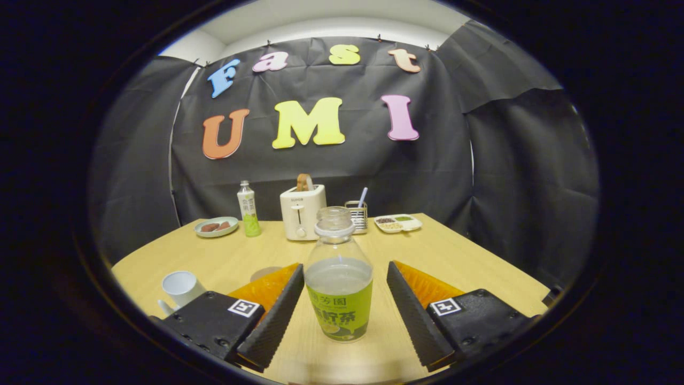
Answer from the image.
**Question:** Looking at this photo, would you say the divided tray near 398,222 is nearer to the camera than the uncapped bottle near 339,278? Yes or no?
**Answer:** no

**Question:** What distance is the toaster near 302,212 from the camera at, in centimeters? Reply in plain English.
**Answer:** Looking through the camera, the toaster near 302,212 is about 47.4 cm away.

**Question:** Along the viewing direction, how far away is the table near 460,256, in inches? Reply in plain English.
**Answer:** The table near 460,256 sits 12.5 in from the camera.

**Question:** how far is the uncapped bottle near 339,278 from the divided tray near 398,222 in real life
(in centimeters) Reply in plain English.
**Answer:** The divided tray near 398,222 and the uncapped bottle near 339,278 are 51.3 cm apart.

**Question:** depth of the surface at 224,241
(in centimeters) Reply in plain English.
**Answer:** In camera coordinates, the surface at 224,241 has a depth of 44.1 cm.

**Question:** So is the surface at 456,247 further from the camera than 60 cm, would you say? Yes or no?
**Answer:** no

